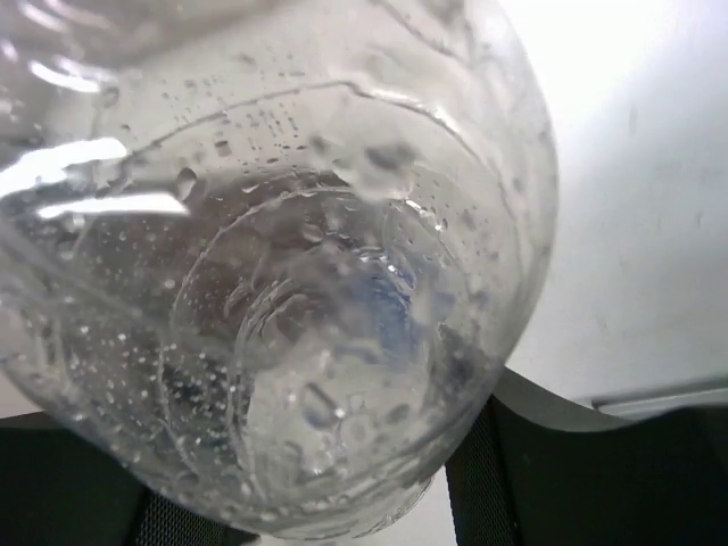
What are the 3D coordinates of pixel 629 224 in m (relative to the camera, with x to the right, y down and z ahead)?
(0.178, -0.037, 0.297)

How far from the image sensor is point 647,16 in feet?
0.844

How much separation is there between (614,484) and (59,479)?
0.281 ft

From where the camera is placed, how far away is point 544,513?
88 mm

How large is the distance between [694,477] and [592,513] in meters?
0.024

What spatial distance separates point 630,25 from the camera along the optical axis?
0.863 feet

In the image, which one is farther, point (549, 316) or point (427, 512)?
point (427, 512)

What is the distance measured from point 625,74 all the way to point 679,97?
0.111ft

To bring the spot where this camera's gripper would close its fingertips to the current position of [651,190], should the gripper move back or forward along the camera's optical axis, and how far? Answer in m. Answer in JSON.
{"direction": "forward", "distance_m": 0.134}

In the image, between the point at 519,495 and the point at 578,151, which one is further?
the point at 578,151

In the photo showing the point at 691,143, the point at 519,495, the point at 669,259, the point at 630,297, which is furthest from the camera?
the point at 630,297

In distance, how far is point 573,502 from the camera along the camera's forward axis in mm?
75

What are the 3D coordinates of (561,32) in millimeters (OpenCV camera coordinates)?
(127, -160, 284)

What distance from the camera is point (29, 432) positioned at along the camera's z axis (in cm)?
6.5

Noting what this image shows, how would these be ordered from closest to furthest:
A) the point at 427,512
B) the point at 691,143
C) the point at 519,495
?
the point at 519,495 → the point at 691,143 → the point at 427,512

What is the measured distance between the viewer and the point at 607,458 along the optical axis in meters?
0.065

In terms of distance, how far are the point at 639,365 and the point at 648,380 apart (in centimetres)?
1.3

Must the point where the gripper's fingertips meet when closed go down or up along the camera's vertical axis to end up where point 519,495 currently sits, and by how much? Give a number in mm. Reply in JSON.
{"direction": "down", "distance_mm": 33}

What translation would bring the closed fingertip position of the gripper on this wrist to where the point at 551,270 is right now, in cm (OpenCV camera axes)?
(14.8, -2.4, 18.8)

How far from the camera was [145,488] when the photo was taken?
10.0 cm

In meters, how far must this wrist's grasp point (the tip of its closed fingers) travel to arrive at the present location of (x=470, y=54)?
0.250

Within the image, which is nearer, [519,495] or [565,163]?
[519,495]

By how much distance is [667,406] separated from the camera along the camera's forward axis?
32.0 cm

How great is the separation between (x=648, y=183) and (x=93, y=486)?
0.324 meters

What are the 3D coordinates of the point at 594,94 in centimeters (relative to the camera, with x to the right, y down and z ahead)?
(14.9, -11.9, 28.5)

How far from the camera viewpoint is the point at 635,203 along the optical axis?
29.1 centimetres

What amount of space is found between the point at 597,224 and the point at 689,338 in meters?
0.098
